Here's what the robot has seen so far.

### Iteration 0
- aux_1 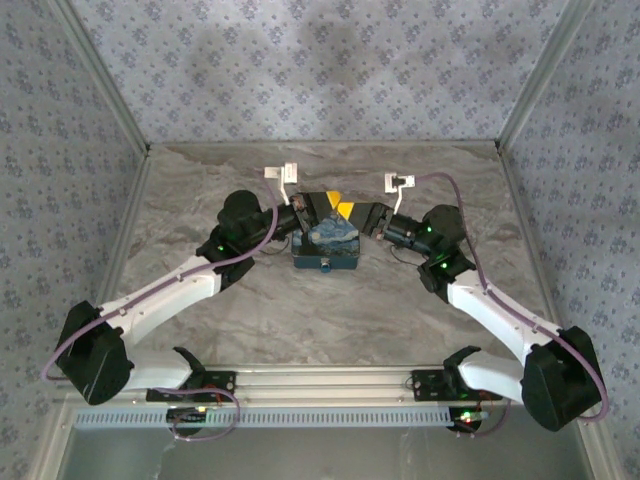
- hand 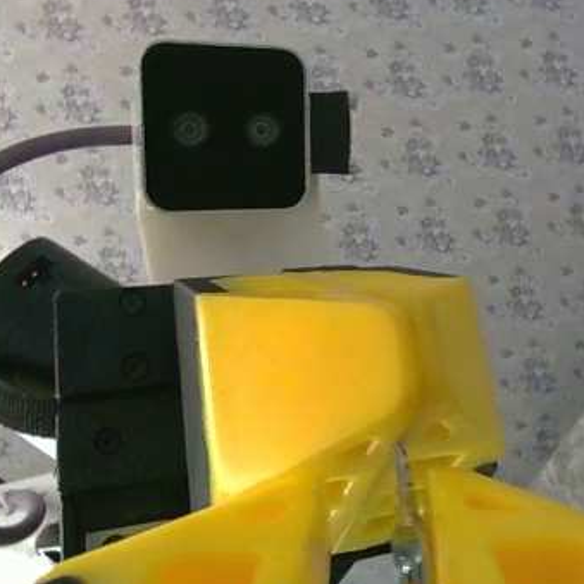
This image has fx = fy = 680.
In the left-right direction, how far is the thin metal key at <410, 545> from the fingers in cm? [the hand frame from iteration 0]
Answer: 0.4 cm right.

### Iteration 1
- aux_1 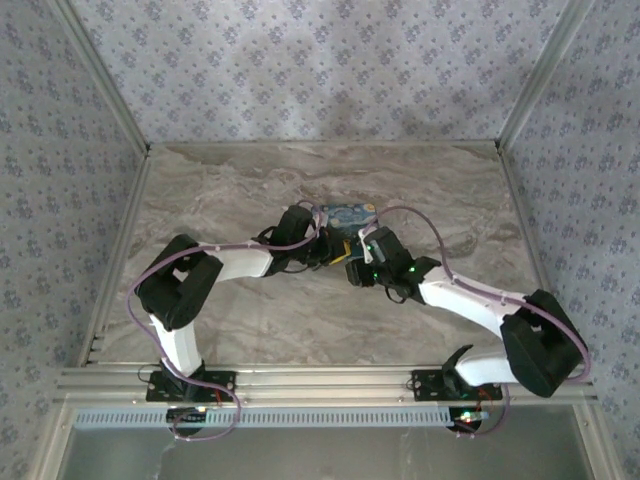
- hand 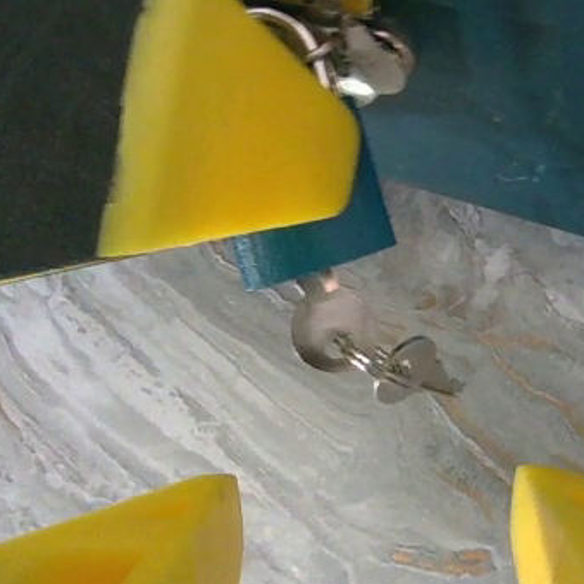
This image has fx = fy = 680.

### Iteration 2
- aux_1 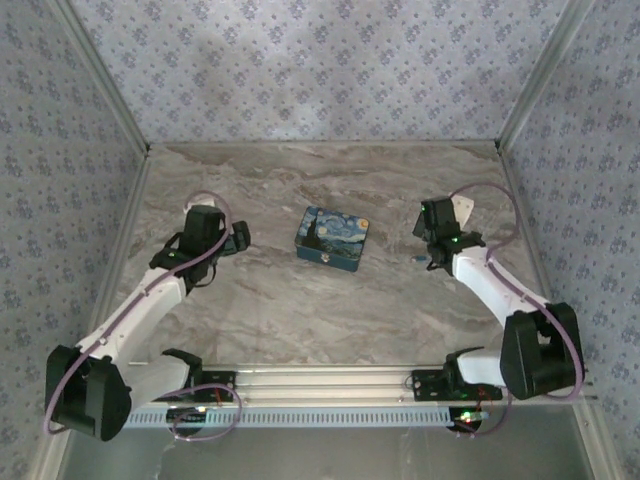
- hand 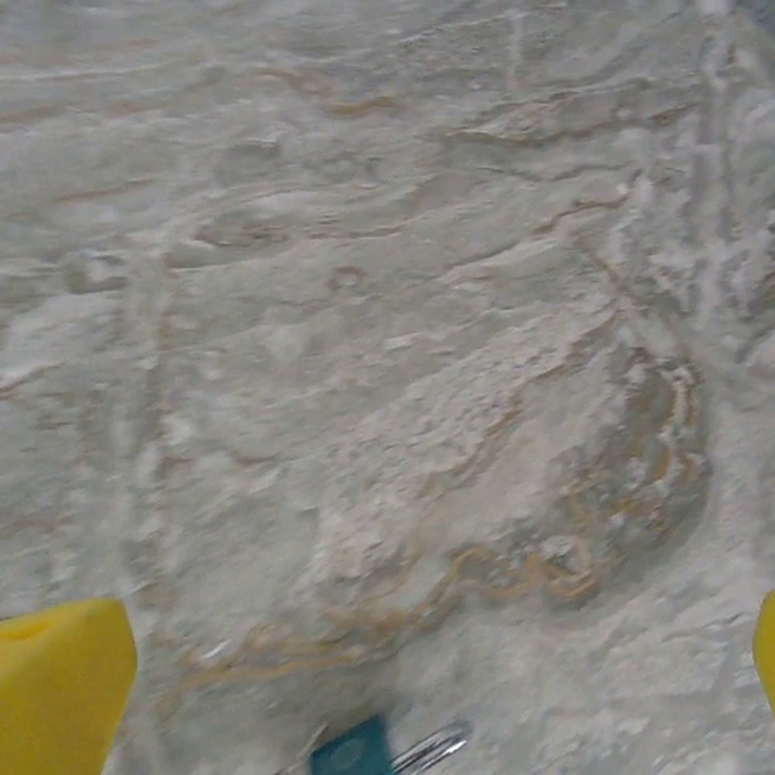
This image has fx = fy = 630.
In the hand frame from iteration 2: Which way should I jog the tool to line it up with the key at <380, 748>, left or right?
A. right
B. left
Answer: B
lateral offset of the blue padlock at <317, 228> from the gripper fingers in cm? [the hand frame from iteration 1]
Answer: 0.9 cm left.
